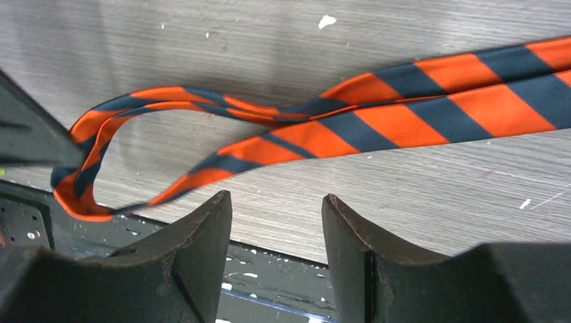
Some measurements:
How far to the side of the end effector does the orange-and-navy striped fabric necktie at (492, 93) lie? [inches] Should be 5.1 in to the right.
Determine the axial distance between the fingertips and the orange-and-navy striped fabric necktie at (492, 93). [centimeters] Estimated 6.1 cm.
